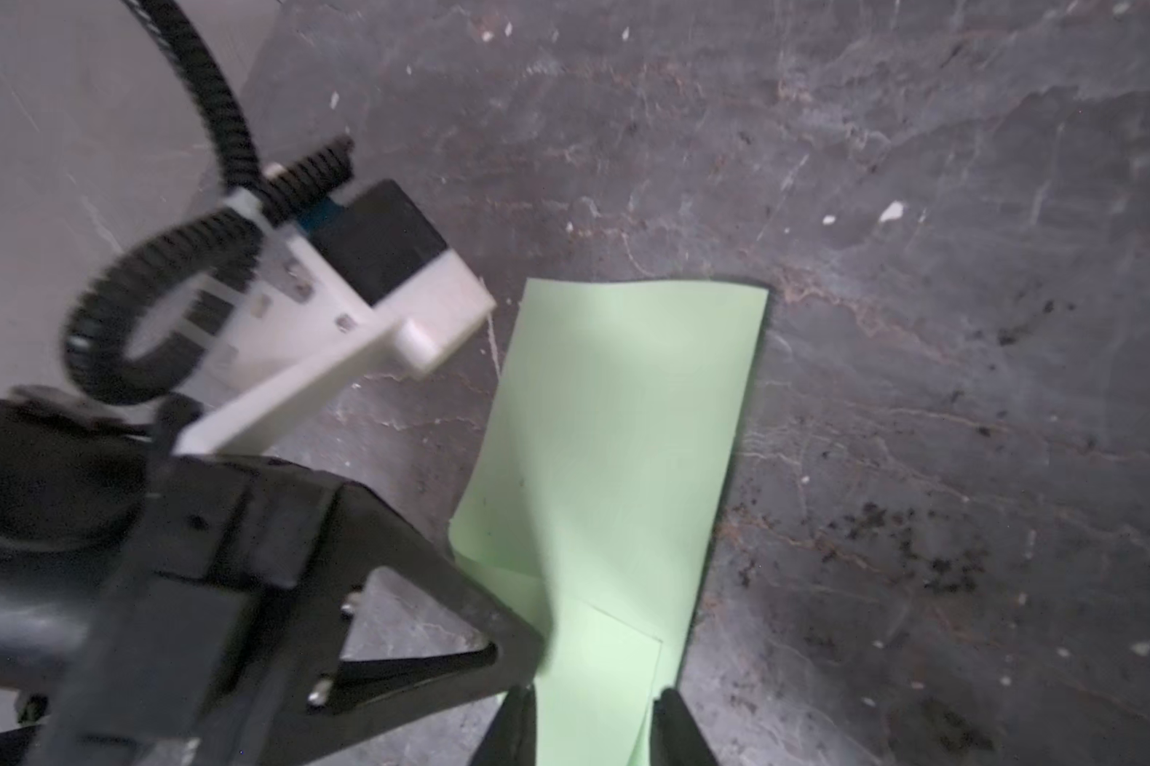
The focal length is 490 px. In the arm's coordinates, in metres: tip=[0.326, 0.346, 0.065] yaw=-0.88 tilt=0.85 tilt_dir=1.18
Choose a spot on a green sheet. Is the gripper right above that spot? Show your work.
Green sheet: at (587, 508)
Where the gripper would land: (682, 659)
Gap right in the image: about -0.032 m
Gap up in the image: about 0.043 m
Image right, in the arm's axes = (cos(yaw), sin(yaw)) = (cos(-0.88), sin(-0.88)) = (0.637, -0.771)
Image up, in the arm's axes = (-sin(yaw), cos(yaw)) = (0.771, 0.637)
Move = gap right * image right + gap up * image up = -0.032 * (0.637, -0.771) + 0.043 * (0.771, 0.637) = (0.013, 0.052) m
Target = tip + move = (0.326, 0.346) + (0.013, 0.052) = (0.339, 0.398) m
Distance to move = sqrt(0.013^2 + 0.052^2) = 0.054 m
Lined up (within 0.02 m)? 0.054 >= 0.02, so no
